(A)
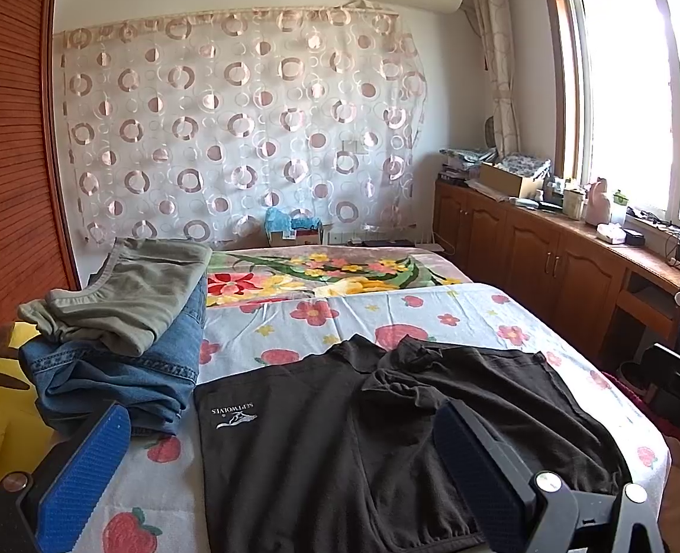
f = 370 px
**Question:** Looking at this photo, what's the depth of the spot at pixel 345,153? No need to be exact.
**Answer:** 2.2 m

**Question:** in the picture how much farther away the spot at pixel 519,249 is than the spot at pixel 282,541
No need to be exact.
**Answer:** 1.6 m

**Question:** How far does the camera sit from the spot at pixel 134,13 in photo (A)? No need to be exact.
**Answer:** 1.5 m

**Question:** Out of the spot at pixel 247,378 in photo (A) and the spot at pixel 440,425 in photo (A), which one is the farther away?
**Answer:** the spot at pixel 247,378 in photo (A)

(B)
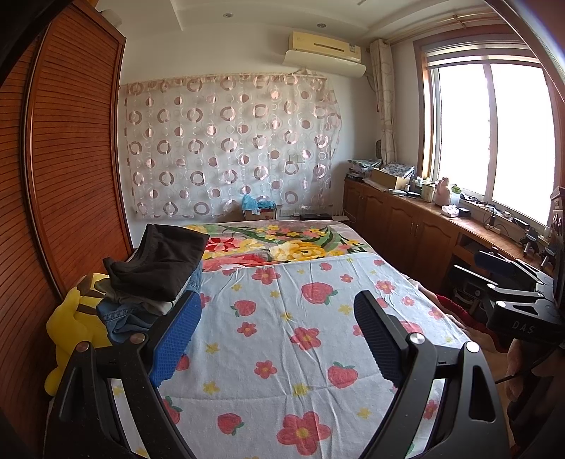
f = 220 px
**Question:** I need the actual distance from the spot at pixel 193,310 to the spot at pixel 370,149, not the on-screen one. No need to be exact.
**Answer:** 2.7 m

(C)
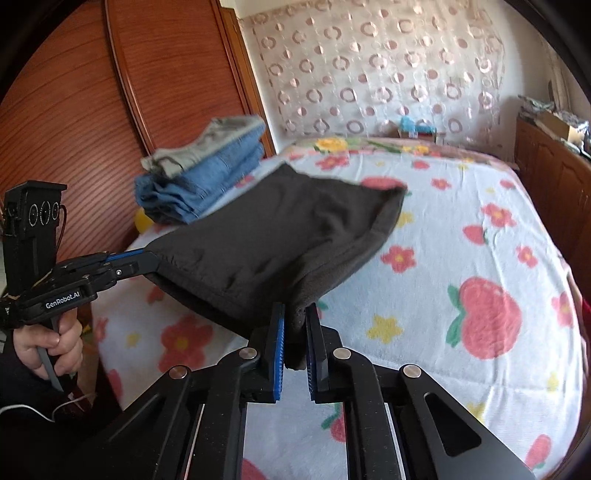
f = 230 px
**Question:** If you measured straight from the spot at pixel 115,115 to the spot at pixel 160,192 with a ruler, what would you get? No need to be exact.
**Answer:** 0.7 m

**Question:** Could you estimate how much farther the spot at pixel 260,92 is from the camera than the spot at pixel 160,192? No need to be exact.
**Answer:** 1.6 m

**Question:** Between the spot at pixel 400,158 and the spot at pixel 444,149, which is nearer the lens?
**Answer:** the spot at pixel 400,158

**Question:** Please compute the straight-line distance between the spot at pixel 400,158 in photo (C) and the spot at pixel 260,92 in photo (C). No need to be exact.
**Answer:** 2.2 m

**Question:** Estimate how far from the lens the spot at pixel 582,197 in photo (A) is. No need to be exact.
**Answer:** 1.6 m

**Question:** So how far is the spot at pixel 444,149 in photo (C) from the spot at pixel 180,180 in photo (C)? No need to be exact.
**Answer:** 1.5 m

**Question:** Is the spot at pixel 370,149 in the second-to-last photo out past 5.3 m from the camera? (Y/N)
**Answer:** N

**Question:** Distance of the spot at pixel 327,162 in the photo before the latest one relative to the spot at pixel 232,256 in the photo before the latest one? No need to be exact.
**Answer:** 1.6 m

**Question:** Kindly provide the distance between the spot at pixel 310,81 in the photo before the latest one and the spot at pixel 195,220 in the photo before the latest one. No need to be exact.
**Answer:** 1.9 m

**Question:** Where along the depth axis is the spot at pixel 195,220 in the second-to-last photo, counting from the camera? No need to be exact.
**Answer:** 2.2 m

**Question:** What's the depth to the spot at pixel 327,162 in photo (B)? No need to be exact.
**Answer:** 2.3 m

